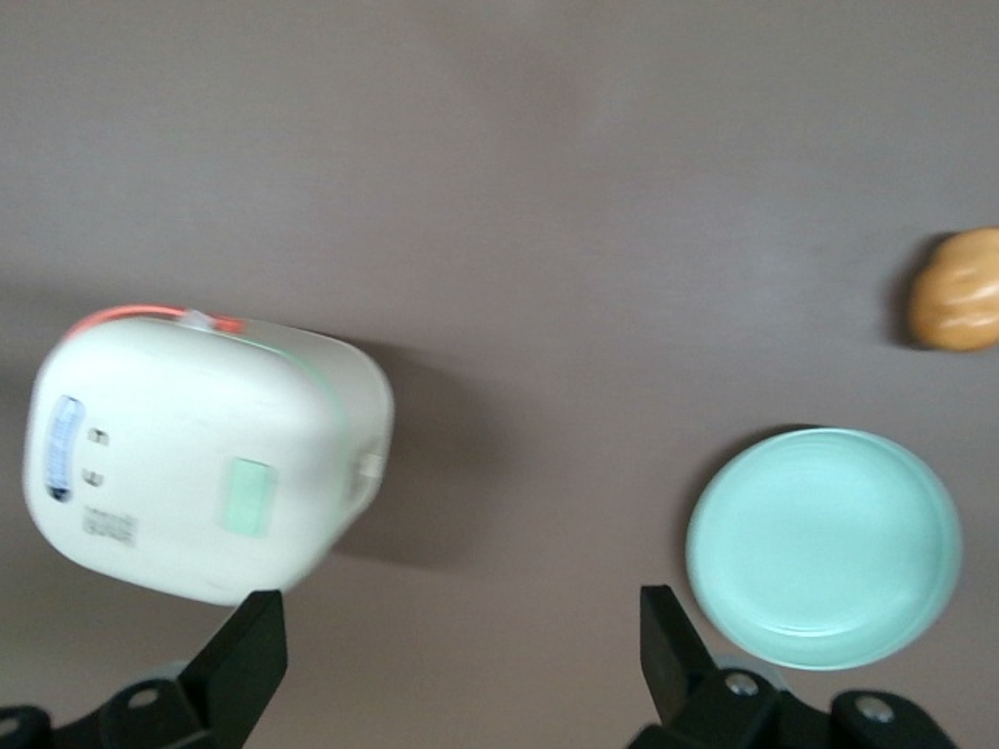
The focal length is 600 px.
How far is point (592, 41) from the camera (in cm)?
46.9
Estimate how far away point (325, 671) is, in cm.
55.2
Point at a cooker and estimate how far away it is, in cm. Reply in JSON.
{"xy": [205, 453], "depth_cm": 34.0}
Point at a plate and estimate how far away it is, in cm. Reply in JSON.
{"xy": [824, 546], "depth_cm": 48.2}
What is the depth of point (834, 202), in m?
0.464
